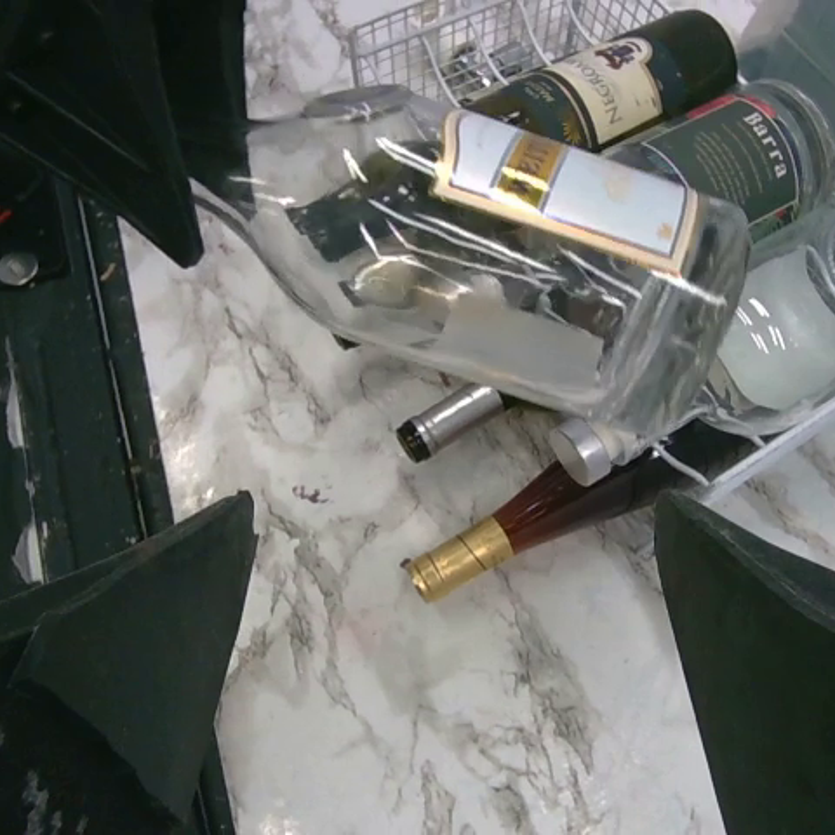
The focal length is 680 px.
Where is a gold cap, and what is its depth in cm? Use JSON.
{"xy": [479, 548], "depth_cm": 41.5}
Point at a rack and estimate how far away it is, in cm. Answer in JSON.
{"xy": [440, 47], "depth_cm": 60.3}
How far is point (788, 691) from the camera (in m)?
0.08
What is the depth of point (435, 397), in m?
0.50
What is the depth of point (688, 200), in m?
0.22
